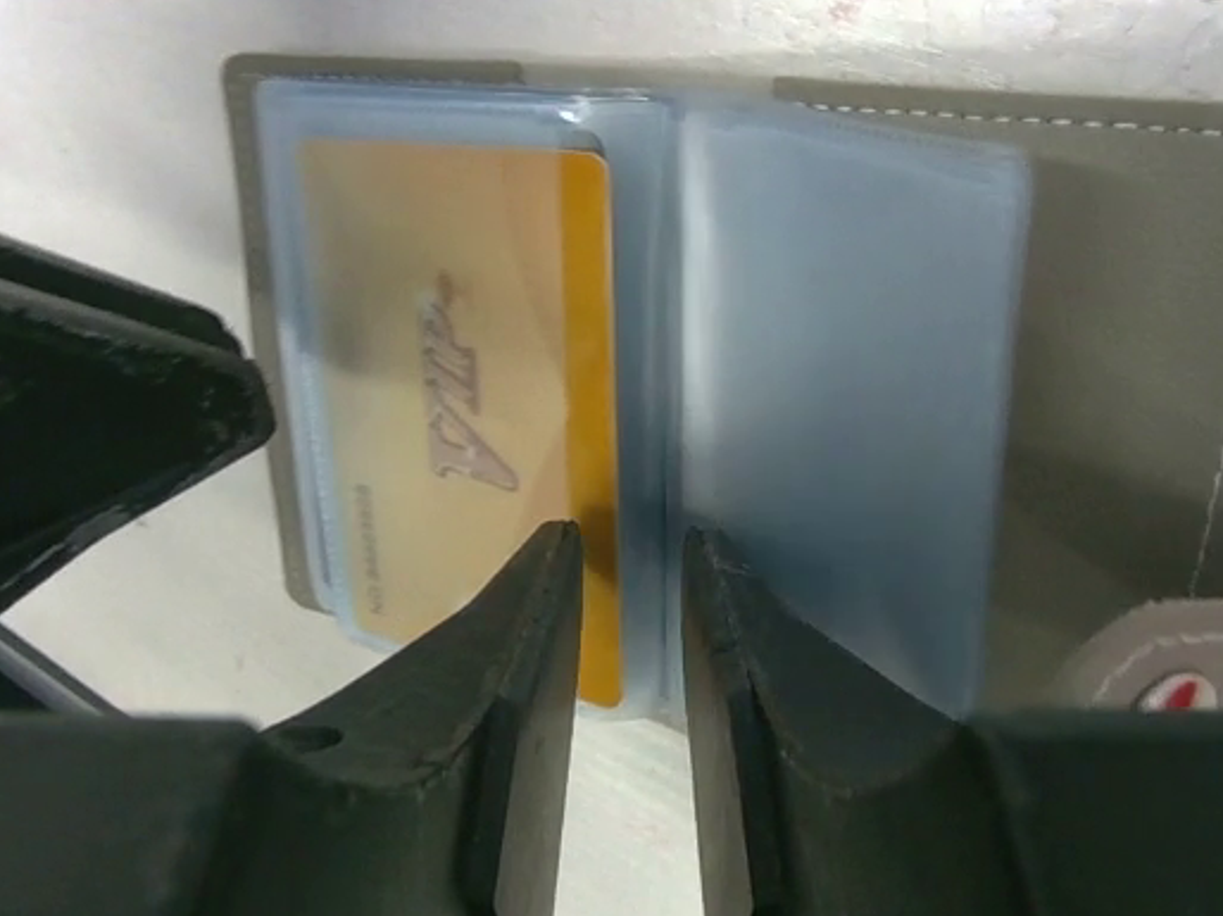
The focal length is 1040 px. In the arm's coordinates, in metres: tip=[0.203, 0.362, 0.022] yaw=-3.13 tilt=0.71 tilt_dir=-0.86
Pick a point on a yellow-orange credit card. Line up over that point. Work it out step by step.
Yellow-orange credit card: at (458, 241)
Spot straight below the gripper: (634, 540)
Error right in the picture ≈ -0.028 m
Error up in the picture ≈ 0.041 m
Picture right, in the arm's axes = (cos(yaw), sin(yaw)) = (cos(-3.13), sin(-3.13)) = (-1.000, -0.012)
Picture up, in the arm's axes = (-sin(yaw), cos(yaw)) = (0.012, -1.000)
Move = error right × picture right + error up × picture up = -0.028 × (-1.000, -0.012) + 0.041 × (0.012, -1.000) = (0.028, -0.041) m
Target = tip + move = (0.203, 0.362) + (0.028, -0.041) = (0.231, 0.321) m
Distance to move = √(0.028² + (-0.041)²) = 0.050 m
Lined up to begin with (within 0.02 m)? 0.050 ≥ 0.02, so no
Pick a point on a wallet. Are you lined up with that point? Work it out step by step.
Wallet: at (955, 289)
Spot straight below the gripper: (634, 540)
Error right in the picture ≈ 0.041 m
Error up in the picture ≈ 0.041 m
Picture right, in the arm's axes = (cos(yaw), sin(yaw)) = (cos(-3.13), sin(-3.13)) = (-1.000, -0.012)
Picture up, in the arm's axes = (-sin(yaw), cos(yaw)) = (0.012, -1.000)
Move = error right × picture right + error up × picture up = 0.041 × (-1.000, -0.012) + 0.041 × (0.012, -1.000) = (-0.041, -0.041) m
Target = tip + move = (0.203, 0.362) + (-0.041, -0.041) = (0.162, 0.321) m
Distance to move = √((-0.041)² + (-0.041)²) = 0.058 m
Lined up (within 0.02 m)? 0.058 ≥ 0.02, so no
